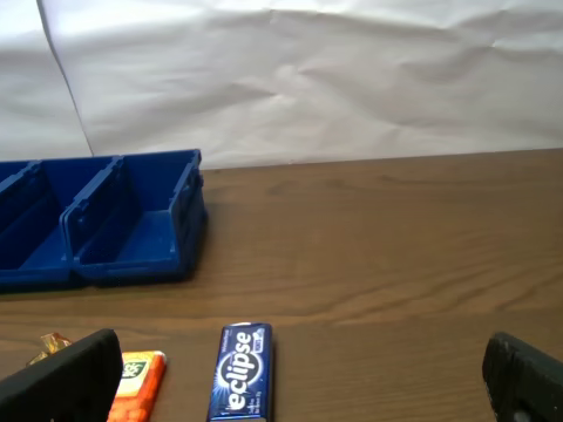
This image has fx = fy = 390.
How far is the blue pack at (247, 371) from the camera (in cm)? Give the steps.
True size ~ 3.9 cm
Edge pixels: (215, 371), (272, 372)
Apparent size = sqrt((272 - 215)**2 + (372 - 371)**2) = 57 px
Distance from the camera = focal length * true size / apparent size = 390 * 3.9 / 57 = 26.7 cm
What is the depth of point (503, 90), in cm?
58.4
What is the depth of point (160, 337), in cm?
32.3
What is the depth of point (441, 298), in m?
0.35
